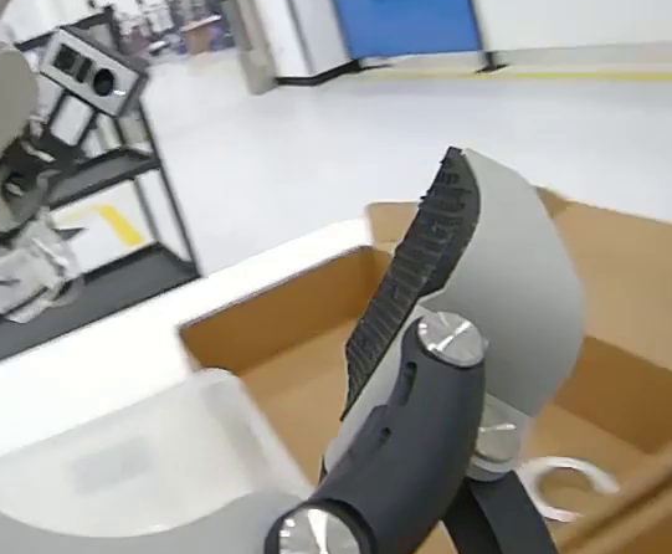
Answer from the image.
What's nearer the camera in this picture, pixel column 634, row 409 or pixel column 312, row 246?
pixel column 634, row 409
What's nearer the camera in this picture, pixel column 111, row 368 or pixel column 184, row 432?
pixel column 184, row 432
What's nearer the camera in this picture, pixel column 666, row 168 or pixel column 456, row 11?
pixel column 666, row 168
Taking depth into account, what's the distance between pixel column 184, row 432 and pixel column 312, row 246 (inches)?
15.9 in
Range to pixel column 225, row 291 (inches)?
29.3 in
